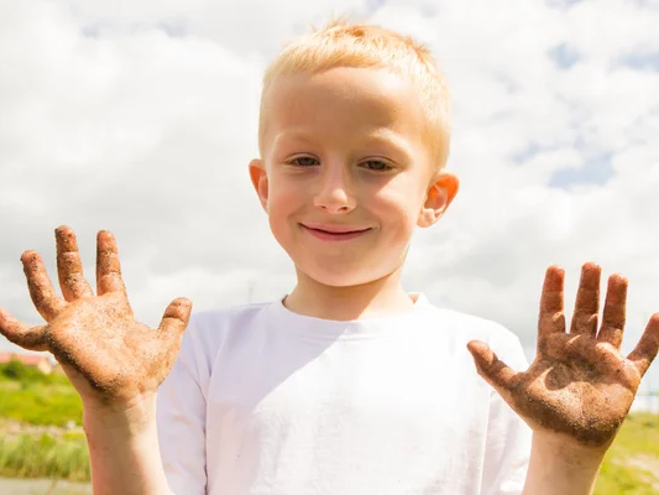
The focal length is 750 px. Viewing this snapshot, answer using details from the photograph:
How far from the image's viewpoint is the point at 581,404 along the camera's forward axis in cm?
184

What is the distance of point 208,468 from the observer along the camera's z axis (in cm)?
230

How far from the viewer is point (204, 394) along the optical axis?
2347 millimetres

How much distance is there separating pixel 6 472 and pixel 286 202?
7.58 m

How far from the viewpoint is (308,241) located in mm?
2312

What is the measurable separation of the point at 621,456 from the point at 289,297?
23.3m

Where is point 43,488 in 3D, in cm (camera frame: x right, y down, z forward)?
(-295, 249, 776)

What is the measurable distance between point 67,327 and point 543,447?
1258 millimetres

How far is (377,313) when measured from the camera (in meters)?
2.43

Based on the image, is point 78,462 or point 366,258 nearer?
point 366,258

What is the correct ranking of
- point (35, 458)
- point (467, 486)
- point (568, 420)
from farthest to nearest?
point (35, 458) → point (467, 486) → point (568, 420)

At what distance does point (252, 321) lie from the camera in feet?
8.24

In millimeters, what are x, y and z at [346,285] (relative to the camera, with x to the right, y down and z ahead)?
(55, 119, 2359)

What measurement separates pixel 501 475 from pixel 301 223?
0.99 metres

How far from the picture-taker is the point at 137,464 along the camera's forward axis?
6.40 feet

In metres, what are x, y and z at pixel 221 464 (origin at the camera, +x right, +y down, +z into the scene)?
(-0.32, 0.65, 2.25)

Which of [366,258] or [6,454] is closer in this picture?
[366,258]

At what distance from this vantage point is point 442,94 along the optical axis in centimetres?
259

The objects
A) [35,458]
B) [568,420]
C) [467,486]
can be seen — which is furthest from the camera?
[35,458]

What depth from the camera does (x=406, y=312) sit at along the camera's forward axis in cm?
249

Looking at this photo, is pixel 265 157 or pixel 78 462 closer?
pixel 265 157

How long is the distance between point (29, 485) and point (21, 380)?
56.7 ft

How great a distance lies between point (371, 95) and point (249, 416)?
3.38ft
